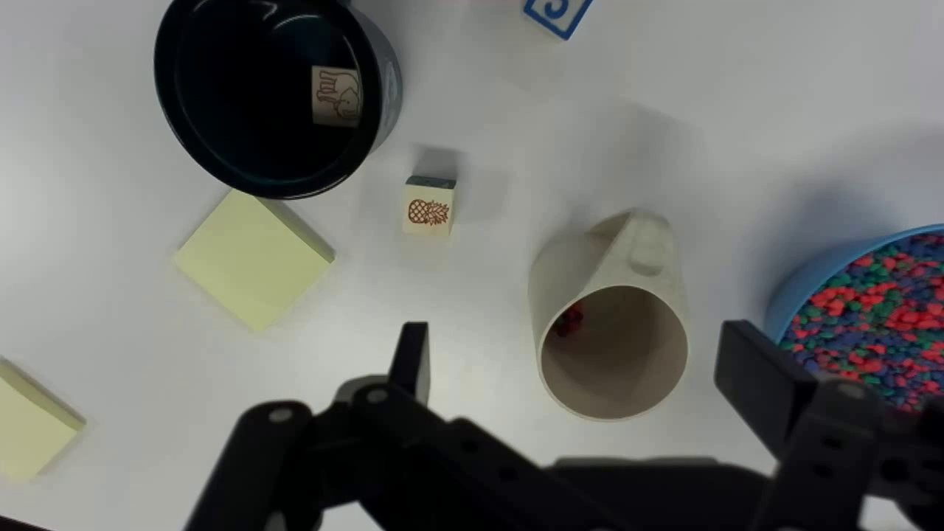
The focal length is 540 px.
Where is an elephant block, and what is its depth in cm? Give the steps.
Position in the image: (337, 96)
Endpoints: (337, 68), (337, 126)
Span in pixels = 126 - 68 = 58 px
Physical span ~ 3.2 cm
Depth = focal length * physical span / span in pixels = 540 * 3.2 / 58 = 29.8 cm
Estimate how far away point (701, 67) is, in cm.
32.5
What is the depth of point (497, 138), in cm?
34.4
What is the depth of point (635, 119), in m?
0.337
